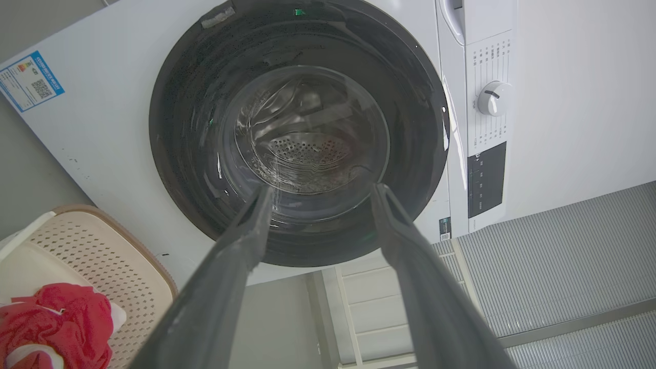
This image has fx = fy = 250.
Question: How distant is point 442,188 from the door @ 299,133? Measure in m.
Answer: Roughly 0.307 m.

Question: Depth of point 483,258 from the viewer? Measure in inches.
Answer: Somewhere near 73.5 in.

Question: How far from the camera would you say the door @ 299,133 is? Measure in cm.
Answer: The door @ 299,133 sits about 49.5 cm away.

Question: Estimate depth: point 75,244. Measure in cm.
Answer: 42.5 cm, roughly.

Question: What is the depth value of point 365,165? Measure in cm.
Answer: Approximately 50.3 cm.

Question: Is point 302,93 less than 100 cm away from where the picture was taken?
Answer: Yes.

